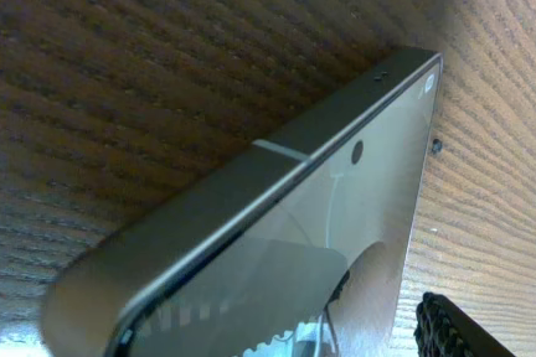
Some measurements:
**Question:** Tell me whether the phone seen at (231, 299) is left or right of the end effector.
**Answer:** left

